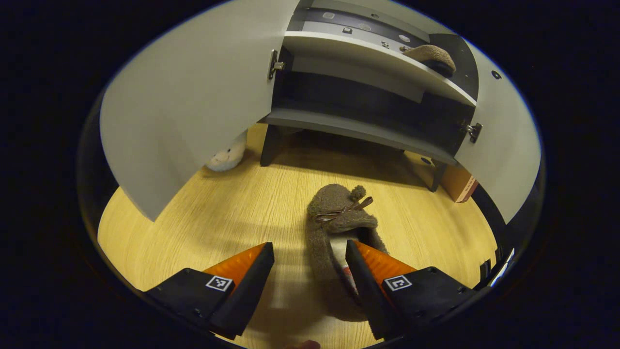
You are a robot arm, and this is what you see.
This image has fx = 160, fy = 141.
* **camera-nearest of the white shoe cabinet @ (358, 63) and the white plush toy @ (225, 156):** the white plush toy
* **camera-to-spot at pixel (271, 99) distance:** 23.7 cm
* **depth reading for the spot at pixel (310, 179):** 31.9 cm
* **the spot at pixel (297, 86)/the spot at pixel (376, 137) farther from lens:** the spot at pixel (297, 86)
* **farther target (the spot at pixel (347, 140), the spot at pixel (252, 69)):** the spot at pixel (347, 140)
* **sensor-to-spot at pixel (428, 198) distance:** 32.6 cm
